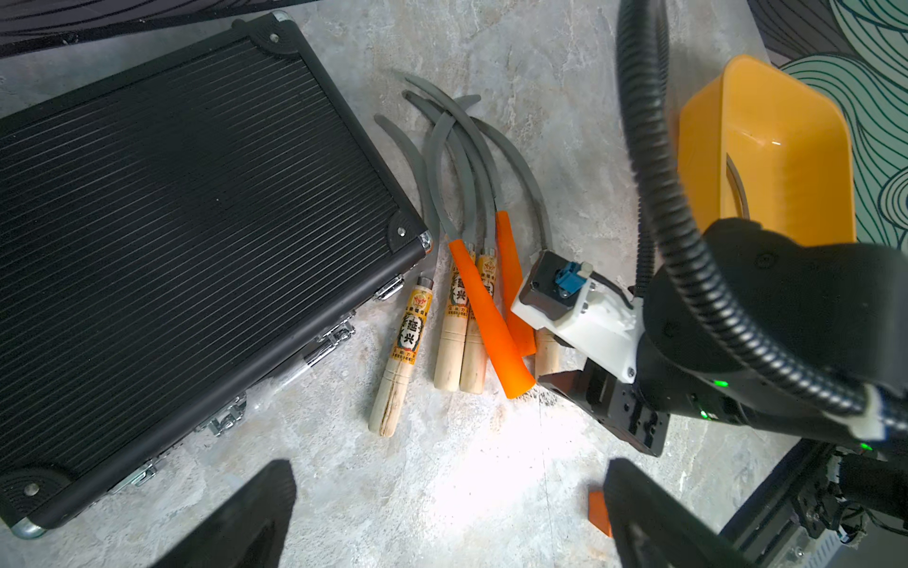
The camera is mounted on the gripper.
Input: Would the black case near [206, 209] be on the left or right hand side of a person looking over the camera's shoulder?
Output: left
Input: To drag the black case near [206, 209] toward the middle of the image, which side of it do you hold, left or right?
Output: right
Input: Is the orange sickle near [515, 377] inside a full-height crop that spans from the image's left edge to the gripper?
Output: no
